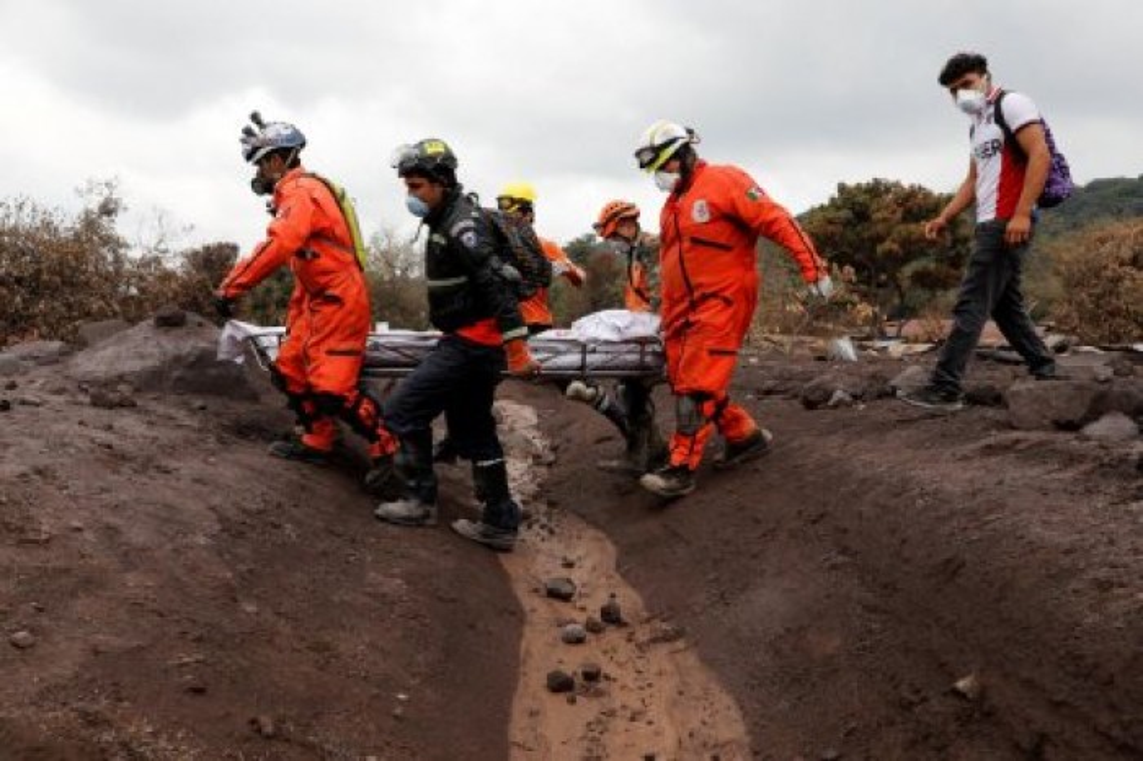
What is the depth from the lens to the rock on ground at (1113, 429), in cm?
525.0
